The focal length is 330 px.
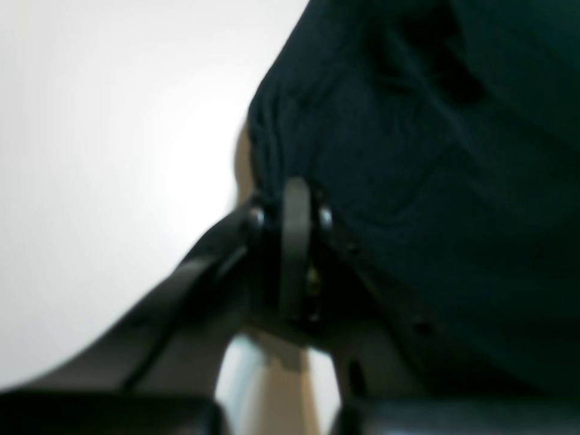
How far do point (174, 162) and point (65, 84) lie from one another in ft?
0.164

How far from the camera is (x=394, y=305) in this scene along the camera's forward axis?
6.8cm

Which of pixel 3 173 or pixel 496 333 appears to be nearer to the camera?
pixel 3 173

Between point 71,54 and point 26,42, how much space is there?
0.016m

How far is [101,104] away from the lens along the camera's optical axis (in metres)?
0.122

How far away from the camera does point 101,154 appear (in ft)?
0.380

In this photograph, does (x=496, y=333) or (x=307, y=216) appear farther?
(x=496, y=333)

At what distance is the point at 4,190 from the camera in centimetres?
10.4

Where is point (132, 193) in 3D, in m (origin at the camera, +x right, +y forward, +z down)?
(-0.056, 0.115, -0.008)

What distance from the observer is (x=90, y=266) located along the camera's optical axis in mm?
106

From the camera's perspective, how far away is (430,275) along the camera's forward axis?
16.4cm

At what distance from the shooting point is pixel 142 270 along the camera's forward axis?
0.361 feet

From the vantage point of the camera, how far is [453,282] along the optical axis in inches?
6.52

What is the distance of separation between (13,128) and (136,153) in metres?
0.041

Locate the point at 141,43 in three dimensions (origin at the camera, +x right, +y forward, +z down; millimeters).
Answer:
(-63, 136, -73)

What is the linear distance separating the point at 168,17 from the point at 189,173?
0.252 feet

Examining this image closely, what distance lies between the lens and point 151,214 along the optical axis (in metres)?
0.116

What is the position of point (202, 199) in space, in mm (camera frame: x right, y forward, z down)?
(-33, 123, -7)

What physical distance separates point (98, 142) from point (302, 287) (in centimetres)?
8.9

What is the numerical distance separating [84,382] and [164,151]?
0.094 m
